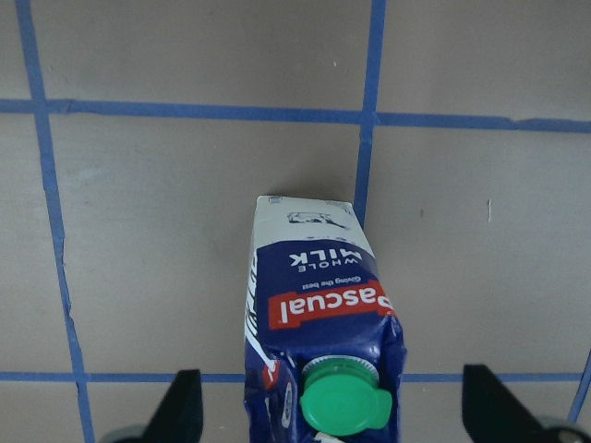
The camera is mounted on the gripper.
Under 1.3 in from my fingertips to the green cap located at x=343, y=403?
yes
